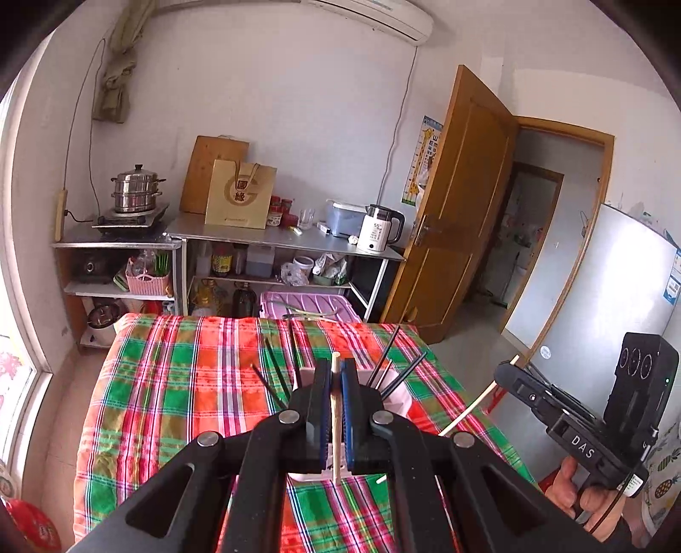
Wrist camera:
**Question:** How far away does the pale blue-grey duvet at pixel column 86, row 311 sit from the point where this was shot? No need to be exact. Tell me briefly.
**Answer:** I can't tell, because I don't see any pale blue-grey duvet.

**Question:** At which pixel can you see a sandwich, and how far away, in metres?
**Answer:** I don't see a sandwich.

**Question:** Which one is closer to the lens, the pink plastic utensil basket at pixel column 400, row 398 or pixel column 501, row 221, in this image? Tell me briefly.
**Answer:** Pretty sure it's the pink plastic utensil basket at pixel column 400, row 398.

